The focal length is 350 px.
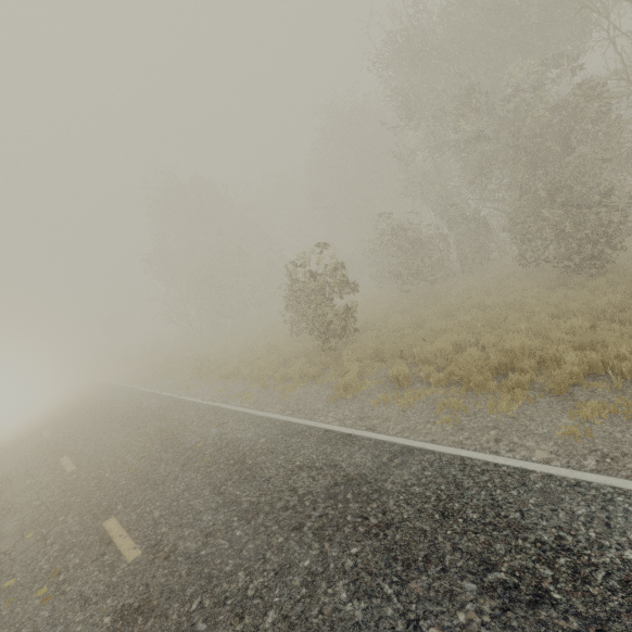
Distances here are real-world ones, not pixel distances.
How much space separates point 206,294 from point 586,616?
27.6 meters

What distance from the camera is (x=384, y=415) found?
22.9 feet

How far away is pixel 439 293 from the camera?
1709 cm

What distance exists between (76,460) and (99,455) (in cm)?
65

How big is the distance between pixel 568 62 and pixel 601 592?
14.9m

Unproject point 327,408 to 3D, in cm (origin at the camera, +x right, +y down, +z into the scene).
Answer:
(27, 219, 813)

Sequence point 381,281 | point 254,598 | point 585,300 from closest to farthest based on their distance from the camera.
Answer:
1. point 254,598
2. point 585,300
3. point 381,281

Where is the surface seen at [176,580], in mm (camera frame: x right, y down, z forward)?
(-1613, 3068, 4012)

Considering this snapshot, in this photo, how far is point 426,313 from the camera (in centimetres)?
1334

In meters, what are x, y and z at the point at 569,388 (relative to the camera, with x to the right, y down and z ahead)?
(4.44, 1.27, 5.98)

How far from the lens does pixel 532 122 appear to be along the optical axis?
42.3 ft

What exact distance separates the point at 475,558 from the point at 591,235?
1238 centimetres

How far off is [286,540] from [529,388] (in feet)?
16.6

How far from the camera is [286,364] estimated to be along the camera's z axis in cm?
1334

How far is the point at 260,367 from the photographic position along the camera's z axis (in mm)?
12712

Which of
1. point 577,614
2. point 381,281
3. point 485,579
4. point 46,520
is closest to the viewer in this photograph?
point 577,614

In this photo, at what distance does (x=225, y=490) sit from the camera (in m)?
5.56

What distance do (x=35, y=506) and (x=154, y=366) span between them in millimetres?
13514

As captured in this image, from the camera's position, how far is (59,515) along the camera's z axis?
20.9ft

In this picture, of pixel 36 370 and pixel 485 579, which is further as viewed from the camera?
pixel 36 370

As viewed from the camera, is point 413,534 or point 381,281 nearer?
point 413,534

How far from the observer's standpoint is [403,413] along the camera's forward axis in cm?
685
